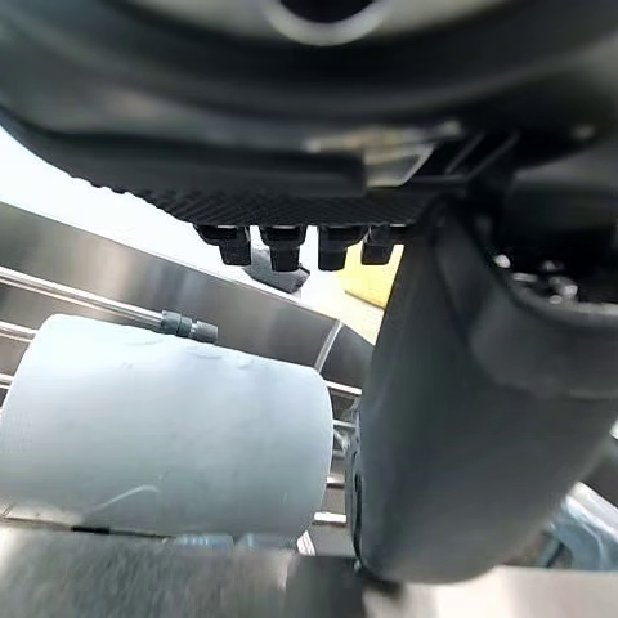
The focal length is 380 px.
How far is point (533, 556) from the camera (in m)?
0.178
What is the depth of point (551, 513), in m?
0.065
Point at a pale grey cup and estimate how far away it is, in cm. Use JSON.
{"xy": [165, 431], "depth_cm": 14.3}
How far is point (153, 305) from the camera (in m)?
0.390
